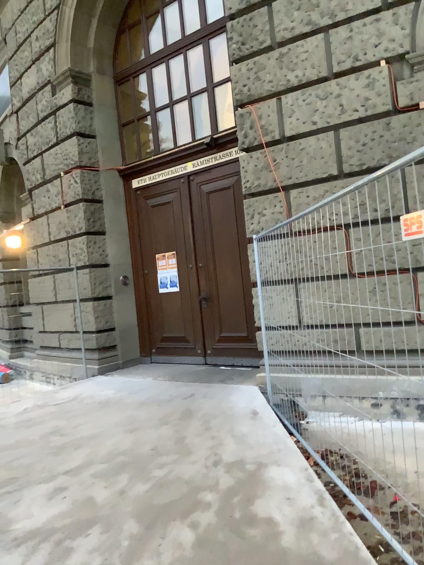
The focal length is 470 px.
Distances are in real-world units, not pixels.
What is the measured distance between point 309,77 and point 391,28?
0.86 m

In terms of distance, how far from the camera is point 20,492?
325 centimetres

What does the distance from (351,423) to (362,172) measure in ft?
9.10

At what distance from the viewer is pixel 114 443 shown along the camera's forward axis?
3998mm

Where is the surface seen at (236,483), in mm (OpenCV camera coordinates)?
(167, 1368, 3098)

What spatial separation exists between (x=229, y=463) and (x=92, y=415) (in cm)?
195

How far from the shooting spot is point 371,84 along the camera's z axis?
4590 mm

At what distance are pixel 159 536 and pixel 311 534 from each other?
82 cm

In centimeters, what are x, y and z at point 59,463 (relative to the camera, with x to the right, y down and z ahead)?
(-119, 147, 368)

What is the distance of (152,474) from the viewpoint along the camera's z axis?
3.34 metres

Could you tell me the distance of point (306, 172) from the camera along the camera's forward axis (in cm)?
492

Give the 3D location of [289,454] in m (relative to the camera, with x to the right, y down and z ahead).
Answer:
(0.57, 1.31, 3.44)

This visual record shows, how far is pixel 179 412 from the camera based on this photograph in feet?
15.3

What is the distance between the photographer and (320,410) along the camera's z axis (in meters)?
3.18

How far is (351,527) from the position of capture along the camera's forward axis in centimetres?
281

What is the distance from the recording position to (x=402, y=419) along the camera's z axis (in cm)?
221
